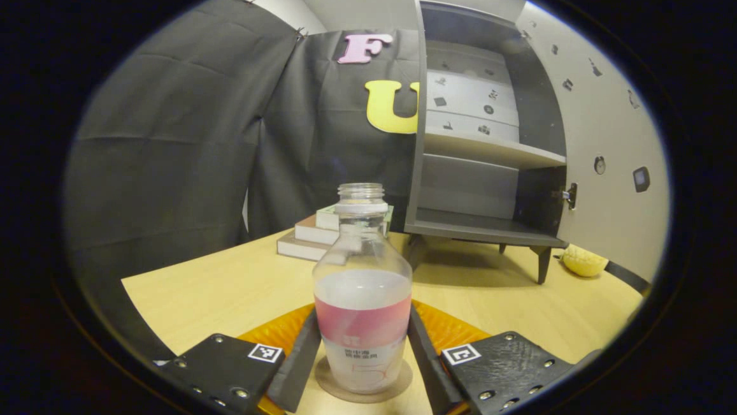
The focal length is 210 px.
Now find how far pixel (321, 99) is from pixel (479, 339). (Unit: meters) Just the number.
1.072
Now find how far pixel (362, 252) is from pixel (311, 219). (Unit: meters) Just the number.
0.508
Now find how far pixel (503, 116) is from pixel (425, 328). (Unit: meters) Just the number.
0.814
